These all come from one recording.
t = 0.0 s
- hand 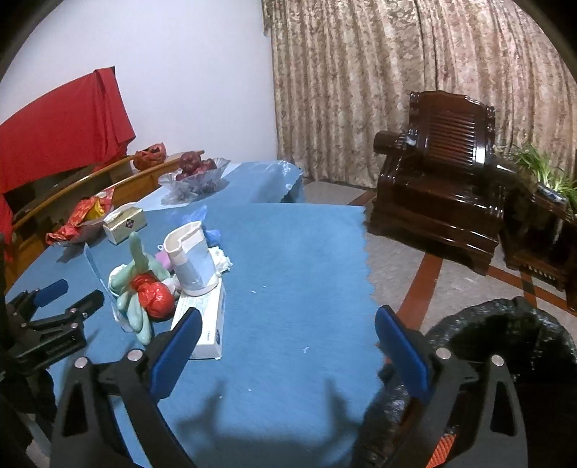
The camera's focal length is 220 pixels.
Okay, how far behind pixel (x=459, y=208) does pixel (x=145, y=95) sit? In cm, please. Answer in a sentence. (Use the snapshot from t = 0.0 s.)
Along the optical axis, pixel (x=145, y=95) is offset behind pixel (x=459, y=208) by 26 cm.
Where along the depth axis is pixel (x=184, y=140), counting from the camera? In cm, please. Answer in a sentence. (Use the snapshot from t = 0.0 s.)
Relative to the camera, pixel (x=184, y=140) sits at a depth of 159 cm.
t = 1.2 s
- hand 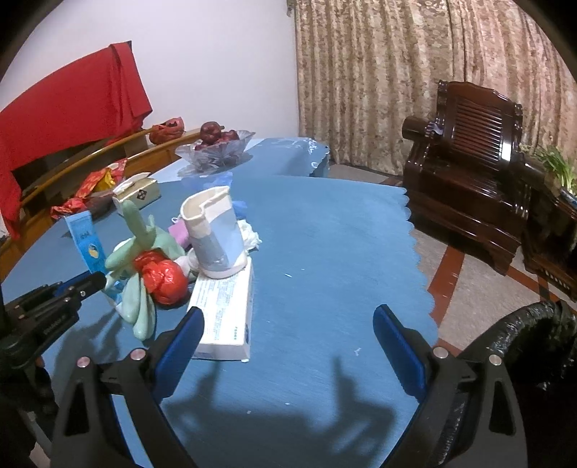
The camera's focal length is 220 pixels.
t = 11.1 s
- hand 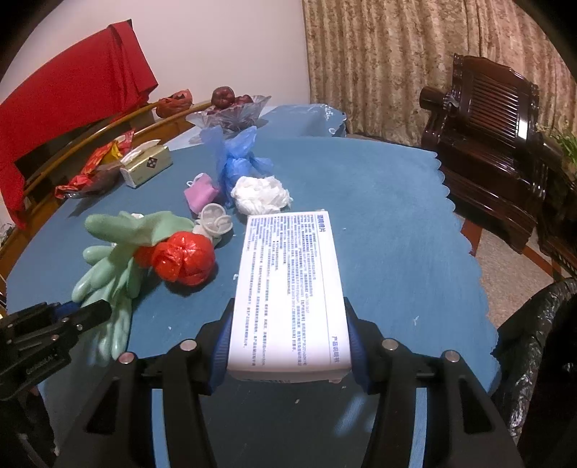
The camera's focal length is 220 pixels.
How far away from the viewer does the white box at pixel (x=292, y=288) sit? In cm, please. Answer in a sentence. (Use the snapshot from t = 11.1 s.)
Judging by eye, the white box at pixel (x=292, y=288) is 11 cm from the camera.
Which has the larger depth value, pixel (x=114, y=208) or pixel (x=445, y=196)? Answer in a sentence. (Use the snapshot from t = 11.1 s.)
Comparing pixel (x=114, y=208) with pixel (x=445, y=196), the object at greater depth is pixel (x=114, y=208).
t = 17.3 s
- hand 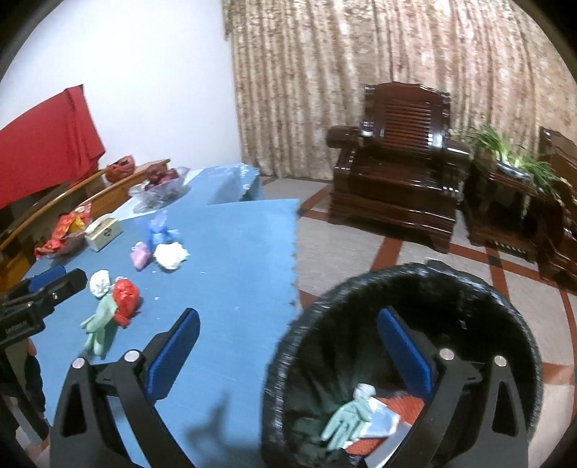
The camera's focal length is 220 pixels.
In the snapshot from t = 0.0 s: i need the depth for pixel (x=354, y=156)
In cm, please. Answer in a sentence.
In camera coordinates, pixel (x=354, y=156) has a depth of 200 cm.
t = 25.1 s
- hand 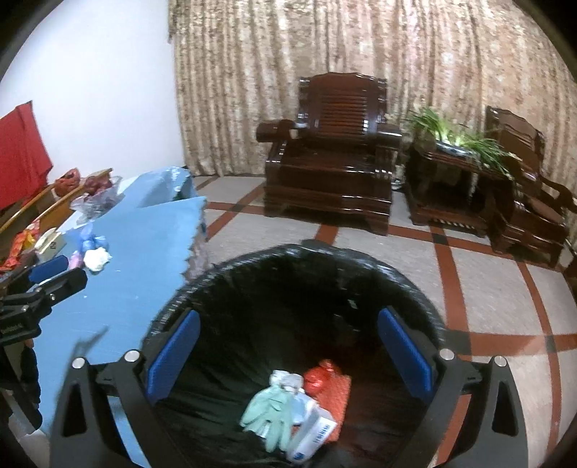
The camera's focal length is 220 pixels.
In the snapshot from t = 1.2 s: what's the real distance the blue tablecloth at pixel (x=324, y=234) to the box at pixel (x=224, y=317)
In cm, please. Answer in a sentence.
The distance separating the blue tablecloth at pixel (x=324, y=234) and the box at pixel (x=224, y=317) is roughly 19 cm.
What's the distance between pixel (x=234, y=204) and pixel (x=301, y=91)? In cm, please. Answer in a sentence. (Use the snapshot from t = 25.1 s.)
In the real scene, pixel (x=234, y=204) and pixel (x=301, y=91) are separated by 108 cm, point to point.
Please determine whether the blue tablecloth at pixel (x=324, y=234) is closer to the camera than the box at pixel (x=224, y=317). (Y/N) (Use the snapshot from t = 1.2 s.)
N
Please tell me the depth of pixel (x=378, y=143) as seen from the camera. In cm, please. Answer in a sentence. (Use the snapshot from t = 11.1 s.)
The scene depth at pixel (x=378, y=143) is 35 cm.
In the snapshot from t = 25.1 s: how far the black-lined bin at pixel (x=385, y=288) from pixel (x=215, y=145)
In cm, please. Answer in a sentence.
The black-lined bin at pixel (x=385, y=288) and pixel (x=215, y=145) sit about 244 cm from each other.
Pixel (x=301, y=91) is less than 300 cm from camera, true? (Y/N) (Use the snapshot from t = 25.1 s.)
Y
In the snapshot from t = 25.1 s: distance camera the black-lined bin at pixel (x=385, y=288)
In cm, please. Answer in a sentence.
The range from the camera to the black-lined bin at pixel (x=385, y=288) is 26 cm.
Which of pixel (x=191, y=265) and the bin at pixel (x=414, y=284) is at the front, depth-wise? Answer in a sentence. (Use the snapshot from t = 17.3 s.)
Of pixel (x=191, y=265) and the bin at pixel (x=414, y=284), nearest the camera position is the bin at pixel (x=414, y=284).
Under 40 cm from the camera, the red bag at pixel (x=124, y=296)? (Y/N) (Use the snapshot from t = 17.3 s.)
Y
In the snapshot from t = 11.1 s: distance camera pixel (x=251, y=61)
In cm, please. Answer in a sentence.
Pixel (x=251, y=61) lies at roughly 145 cm from the camera.
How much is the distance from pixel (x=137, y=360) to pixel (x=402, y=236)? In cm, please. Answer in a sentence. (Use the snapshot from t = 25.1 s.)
The real-world distance between pixel (x=137, y=360) and pixel (x=402, y=236) is approximately 137 cm.
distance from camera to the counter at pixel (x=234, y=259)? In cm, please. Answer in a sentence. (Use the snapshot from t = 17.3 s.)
The camera sees the counter at pixel (x=234, y=259) at a depth of 39 cm.
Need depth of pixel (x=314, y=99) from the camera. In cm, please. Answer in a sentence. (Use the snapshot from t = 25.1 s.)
In camera coordinates, pixel (x=314, y=99) has a depth of 148 cm.
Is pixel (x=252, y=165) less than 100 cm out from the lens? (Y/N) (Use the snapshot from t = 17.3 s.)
N
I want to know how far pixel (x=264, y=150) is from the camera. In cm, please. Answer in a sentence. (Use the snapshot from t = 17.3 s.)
In camera coordinates, pixel (x=264, y=150) has a depth of 240 cm.
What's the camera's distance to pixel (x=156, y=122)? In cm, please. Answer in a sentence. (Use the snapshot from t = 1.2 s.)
The scene depth at pixel (x=156, y=122) is 124 cm.
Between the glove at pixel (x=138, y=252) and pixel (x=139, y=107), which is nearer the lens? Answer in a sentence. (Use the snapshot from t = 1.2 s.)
Between pixel (x=139, y=107) and the glove at pixel (x=138, y=252), the one more in the foreground is the glove at pixel (x=138, y=252).
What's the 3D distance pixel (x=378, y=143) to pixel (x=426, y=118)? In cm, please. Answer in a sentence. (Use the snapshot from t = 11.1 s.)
Between pixel (x=378, y=143) and pixel (x=426, y=118), the distance is 174 cm.
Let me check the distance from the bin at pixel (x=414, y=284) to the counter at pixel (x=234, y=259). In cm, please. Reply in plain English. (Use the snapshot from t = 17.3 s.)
Straight-line distance, the bin at pixel (x=414, y=284) to the counter at pixel (x=234, y=259): 30 cm.
